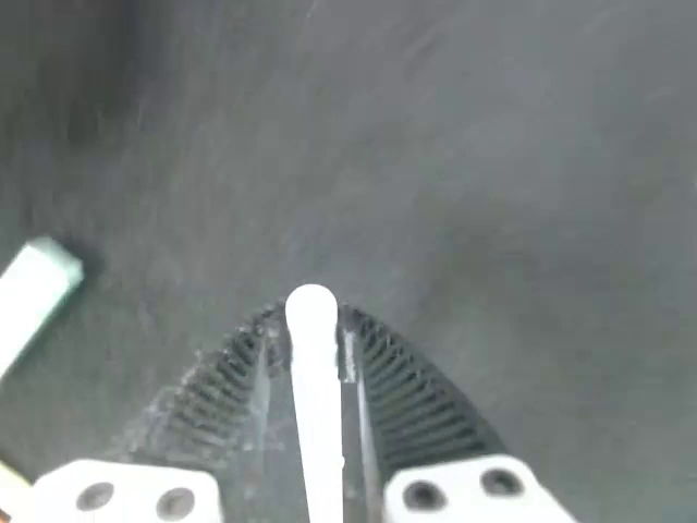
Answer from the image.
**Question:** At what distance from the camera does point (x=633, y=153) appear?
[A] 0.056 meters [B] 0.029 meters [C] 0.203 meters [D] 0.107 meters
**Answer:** C

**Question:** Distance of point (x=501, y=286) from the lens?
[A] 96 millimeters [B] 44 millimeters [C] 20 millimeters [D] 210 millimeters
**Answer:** D

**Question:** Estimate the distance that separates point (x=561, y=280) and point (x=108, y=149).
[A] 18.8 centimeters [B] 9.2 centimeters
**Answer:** A

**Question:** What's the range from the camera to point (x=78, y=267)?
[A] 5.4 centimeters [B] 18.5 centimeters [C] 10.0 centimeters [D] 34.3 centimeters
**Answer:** B

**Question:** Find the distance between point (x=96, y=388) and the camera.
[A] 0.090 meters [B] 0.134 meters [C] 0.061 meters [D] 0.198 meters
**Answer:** D

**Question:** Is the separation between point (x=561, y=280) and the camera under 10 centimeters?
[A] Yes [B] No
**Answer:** B

